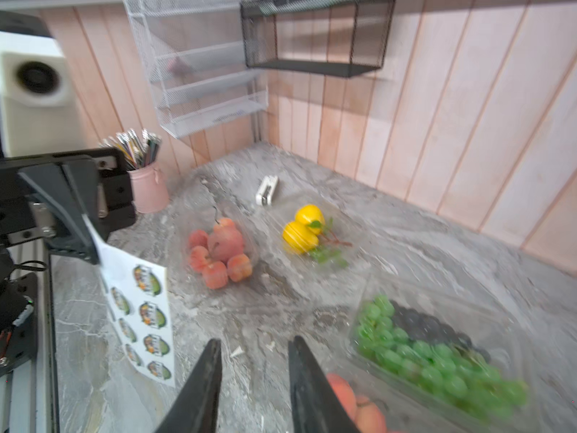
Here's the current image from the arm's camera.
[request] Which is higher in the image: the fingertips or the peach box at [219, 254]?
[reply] the peach box at [219, 254]
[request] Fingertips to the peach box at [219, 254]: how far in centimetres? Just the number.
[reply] 35.0
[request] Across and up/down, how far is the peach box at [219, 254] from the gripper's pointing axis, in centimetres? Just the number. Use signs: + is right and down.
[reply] -7.2, 17.0
